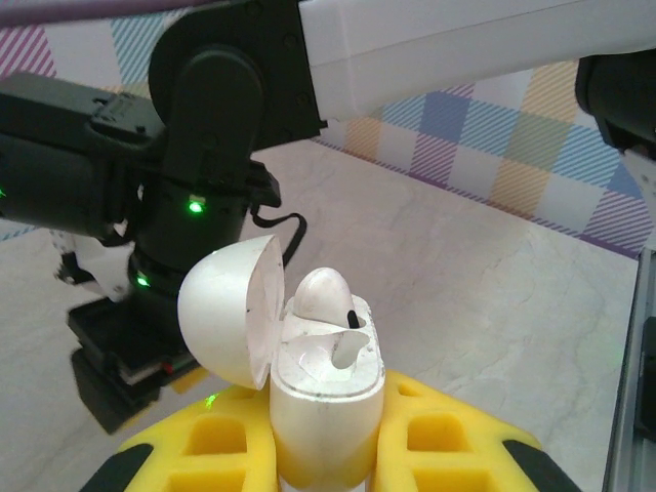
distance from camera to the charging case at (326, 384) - 6 centimetres.
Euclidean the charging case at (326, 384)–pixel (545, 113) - 77 centimetres.
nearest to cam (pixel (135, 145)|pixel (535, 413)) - Pixel (135, 145).
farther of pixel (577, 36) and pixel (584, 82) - Pixel (584, 82).
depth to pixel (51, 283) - 48 centimetres.
